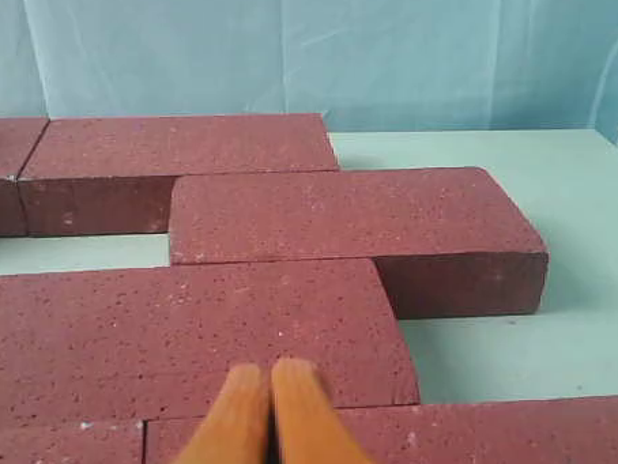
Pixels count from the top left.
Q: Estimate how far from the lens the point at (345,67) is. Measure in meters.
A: 0.673 metres
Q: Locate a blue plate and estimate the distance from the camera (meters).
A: I can't spot any blue plate.
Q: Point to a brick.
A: (172,336)
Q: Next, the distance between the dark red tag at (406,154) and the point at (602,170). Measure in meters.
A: I can't answer that: there isn't a dark red tag in the photo.
